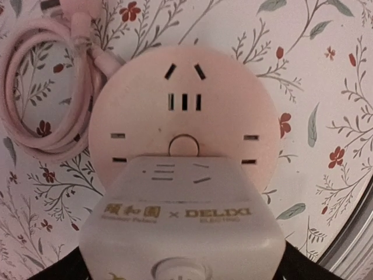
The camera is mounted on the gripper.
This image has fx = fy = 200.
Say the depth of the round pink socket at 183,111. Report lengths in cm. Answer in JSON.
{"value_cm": 9.2}
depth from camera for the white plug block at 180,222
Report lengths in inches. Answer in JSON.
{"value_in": 1.8}
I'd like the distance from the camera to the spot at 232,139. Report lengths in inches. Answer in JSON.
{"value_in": 3.7}
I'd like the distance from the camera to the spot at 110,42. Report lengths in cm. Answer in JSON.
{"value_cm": 11.1}
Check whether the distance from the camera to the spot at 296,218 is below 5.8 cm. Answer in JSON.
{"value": false}
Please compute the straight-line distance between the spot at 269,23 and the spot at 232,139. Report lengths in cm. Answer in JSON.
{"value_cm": 8.3}
